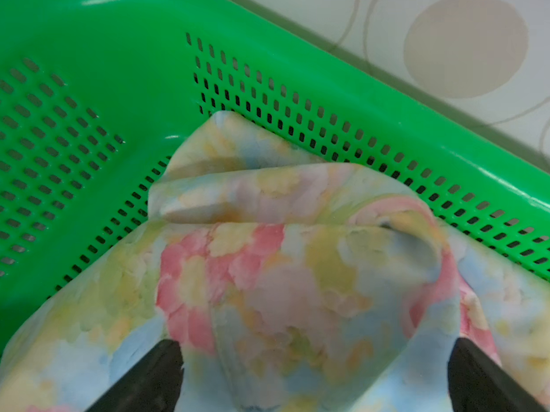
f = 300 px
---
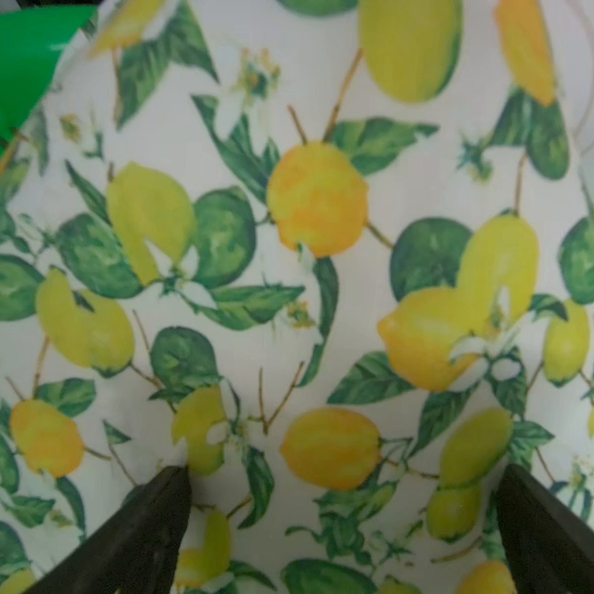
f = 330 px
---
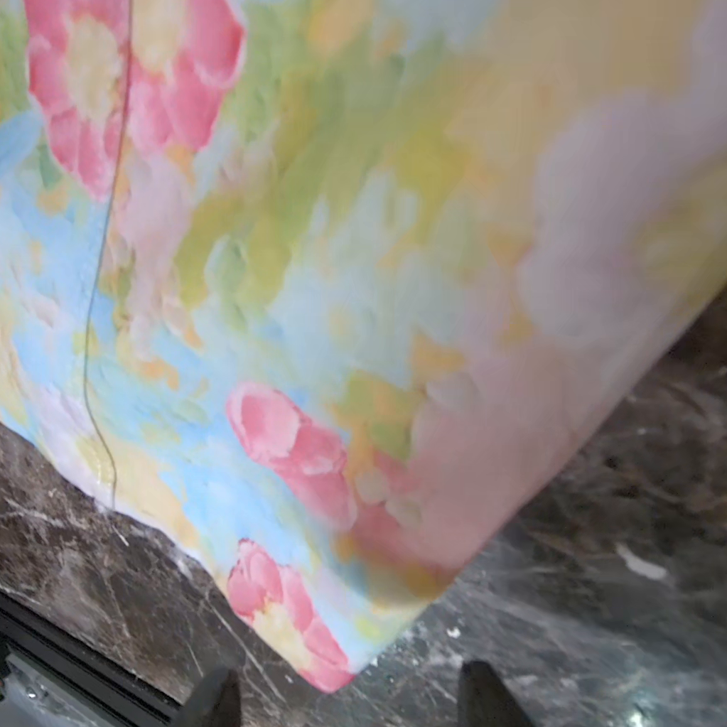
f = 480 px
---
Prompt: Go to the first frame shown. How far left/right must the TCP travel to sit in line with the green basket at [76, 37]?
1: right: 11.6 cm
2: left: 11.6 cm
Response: 2

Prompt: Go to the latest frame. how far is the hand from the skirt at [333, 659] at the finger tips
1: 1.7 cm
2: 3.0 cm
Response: 2

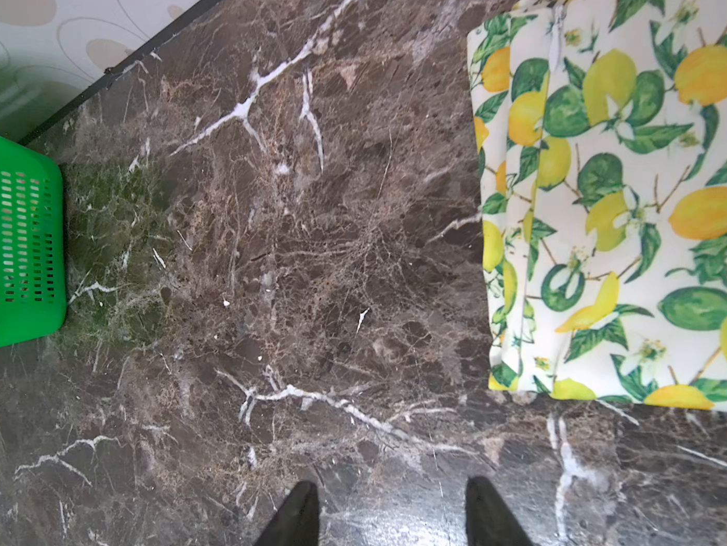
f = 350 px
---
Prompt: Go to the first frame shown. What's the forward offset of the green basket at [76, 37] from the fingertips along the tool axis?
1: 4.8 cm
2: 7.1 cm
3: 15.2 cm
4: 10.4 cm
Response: 4

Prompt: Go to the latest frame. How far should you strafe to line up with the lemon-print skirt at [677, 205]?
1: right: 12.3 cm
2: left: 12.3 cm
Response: 1

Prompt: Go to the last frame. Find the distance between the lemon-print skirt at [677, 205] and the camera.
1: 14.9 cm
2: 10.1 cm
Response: 1

